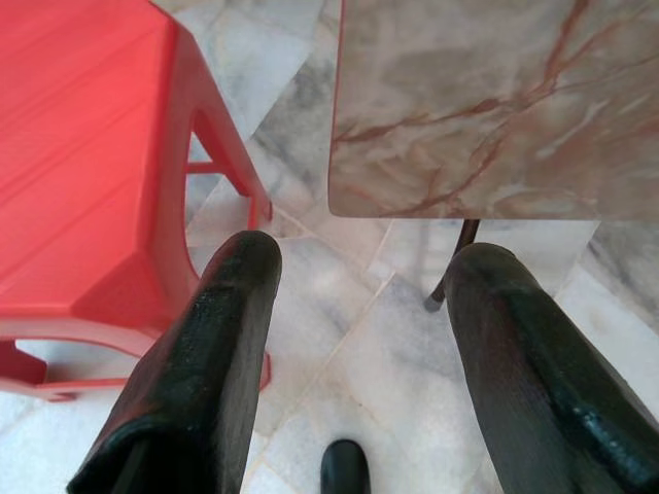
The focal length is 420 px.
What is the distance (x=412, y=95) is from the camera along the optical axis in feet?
1.027

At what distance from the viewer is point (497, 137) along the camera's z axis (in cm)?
36.2

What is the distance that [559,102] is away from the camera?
0.321m

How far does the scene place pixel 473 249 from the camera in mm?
100

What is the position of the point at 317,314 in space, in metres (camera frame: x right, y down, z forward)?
(-0.023, 0.113, 0.699)

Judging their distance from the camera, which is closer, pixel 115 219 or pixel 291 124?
pixel 115 219

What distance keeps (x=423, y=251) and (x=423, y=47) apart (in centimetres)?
50.3

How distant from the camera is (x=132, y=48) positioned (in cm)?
31.6

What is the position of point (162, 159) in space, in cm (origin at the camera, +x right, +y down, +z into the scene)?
(-12.0, -6.3, 29.3)

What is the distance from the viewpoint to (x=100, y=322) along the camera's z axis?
255 mm

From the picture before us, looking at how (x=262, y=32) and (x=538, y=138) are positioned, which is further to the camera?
(x=262, y=32)

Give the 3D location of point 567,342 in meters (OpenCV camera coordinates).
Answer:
(0.037, 0.015, 0.064)

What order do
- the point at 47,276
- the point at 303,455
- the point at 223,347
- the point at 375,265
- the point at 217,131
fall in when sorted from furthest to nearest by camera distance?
the point at 375,265 > the point at 303,455 > the point at 217,131 > the point at 47,276 > the point at 223,347

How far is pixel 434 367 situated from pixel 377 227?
0.857ft

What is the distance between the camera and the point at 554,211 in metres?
0.494

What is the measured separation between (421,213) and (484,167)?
4.11 inches

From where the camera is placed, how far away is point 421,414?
2.132 ft

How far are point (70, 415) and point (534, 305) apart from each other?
2.474 ft

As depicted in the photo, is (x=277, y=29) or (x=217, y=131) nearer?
(x=217, y=131)

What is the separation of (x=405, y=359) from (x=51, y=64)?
1.940 ft

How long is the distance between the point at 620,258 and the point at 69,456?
984 millimetres

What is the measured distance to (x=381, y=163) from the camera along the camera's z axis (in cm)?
39.8

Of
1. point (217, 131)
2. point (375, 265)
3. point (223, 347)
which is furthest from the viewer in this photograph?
point (375, 265)
